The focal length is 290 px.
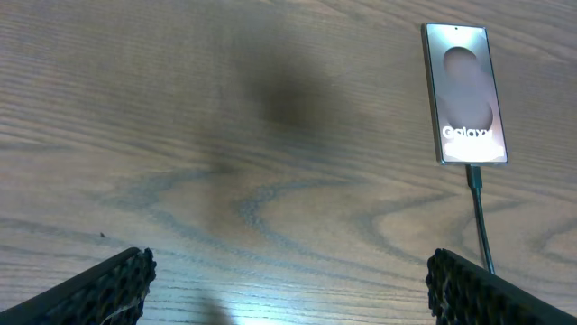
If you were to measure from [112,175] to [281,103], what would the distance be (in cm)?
16.1

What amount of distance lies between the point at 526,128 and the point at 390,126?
16.6 centimetres

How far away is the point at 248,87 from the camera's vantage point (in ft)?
0.917

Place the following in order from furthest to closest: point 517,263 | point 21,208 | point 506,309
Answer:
1. point 517,263
2. point 21,208
3. point 506,309

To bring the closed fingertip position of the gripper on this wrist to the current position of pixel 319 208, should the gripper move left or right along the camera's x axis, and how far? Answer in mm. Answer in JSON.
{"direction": "right", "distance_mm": 27}

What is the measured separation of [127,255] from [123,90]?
0.720ft

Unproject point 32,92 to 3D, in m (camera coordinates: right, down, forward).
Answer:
(-0.219, -0.060, 0.246)

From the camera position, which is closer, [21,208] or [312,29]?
[21,208]

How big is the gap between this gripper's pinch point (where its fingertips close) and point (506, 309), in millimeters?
58

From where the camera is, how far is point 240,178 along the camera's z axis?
26.0 cm

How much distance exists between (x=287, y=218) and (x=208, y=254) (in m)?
0.072

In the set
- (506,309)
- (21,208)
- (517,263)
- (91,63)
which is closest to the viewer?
(506,309)

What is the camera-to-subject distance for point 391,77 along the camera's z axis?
0.309 metres

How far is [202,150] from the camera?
0.260 meters

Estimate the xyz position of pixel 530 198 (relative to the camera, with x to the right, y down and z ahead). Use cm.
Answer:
(25.4, 3.7, 30.6)

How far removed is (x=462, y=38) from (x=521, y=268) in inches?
9.85

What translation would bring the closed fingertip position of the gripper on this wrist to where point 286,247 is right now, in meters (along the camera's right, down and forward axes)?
(-0.003, 0.040, 0.160)

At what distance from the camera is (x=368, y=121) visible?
293 millimetres

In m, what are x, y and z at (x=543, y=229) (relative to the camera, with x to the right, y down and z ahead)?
(0.262, 0.069, 0.301)

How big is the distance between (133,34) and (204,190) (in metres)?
0.161

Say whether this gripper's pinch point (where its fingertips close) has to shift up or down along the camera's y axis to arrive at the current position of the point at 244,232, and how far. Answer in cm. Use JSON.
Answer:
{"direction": "down", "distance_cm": 2.6}

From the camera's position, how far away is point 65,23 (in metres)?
0.263

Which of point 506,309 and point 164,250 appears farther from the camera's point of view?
point 164,250

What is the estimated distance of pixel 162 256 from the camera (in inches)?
9.35

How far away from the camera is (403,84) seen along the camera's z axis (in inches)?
12.19

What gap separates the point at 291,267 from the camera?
0.828 feet
